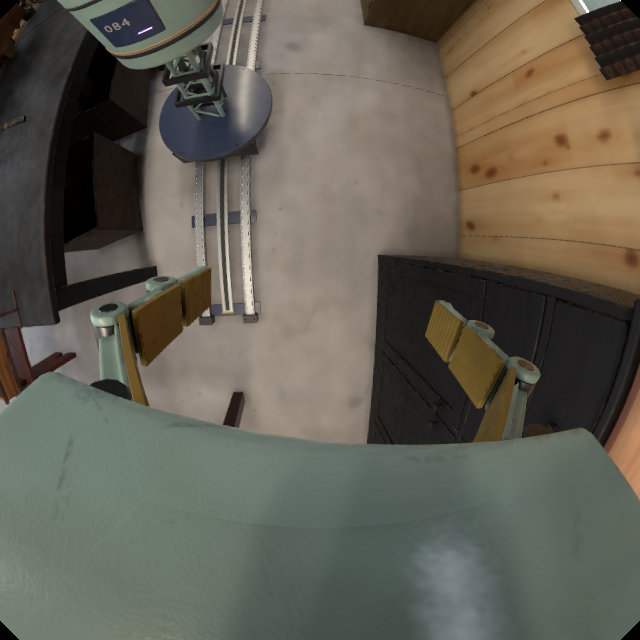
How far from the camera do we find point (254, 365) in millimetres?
1361

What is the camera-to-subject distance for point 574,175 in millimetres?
501

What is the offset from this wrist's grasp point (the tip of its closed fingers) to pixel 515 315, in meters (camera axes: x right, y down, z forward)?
(0.391, 0.005, 0.232)

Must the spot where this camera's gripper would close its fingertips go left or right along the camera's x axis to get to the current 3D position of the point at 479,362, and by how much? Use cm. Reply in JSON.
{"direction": "right", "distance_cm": 8.9}

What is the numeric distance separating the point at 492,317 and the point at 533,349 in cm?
13.8

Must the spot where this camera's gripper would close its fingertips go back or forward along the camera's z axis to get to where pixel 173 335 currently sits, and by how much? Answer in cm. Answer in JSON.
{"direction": "back", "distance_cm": 5.6}

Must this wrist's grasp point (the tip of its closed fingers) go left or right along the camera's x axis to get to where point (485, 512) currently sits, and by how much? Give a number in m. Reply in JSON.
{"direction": "right", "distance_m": 0.018}

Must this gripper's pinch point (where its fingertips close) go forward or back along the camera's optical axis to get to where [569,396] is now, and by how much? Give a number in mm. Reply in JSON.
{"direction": "forward", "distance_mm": 88}

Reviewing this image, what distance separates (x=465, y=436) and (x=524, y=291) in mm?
413

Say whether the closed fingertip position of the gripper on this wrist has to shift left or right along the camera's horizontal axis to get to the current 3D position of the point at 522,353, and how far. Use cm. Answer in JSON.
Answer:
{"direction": "right", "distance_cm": 39.6}

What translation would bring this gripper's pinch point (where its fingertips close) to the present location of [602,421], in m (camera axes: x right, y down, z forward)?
(0.410, 0.162, 0.005)

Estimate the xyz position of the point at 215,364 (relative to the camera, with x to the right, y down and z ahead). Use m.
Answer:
(-0.562, 0.239, 1.334)

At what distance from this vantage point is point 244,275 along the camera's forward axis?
119.3cm

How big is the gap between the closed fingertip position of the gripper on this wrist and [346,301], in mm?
1136

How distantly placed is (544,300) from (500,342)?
0.15 meters

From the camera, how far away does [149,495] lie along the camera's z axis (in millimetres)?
19

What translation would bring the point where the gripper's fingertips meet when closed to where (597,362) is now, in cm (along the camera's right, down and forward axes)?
(41.5, 7.8, 3.7)

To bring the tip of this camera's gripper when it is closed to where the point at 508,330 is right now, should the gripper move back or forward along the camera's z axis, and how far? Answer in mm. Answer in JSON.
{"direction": "forward", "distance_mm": 254}

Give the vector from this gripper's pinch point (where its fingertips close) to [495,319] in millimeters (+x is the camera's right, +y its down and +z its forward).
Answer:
(384, 13, 295)

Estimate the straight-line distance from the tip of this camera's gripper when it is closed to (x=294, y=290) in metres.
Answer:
1.09
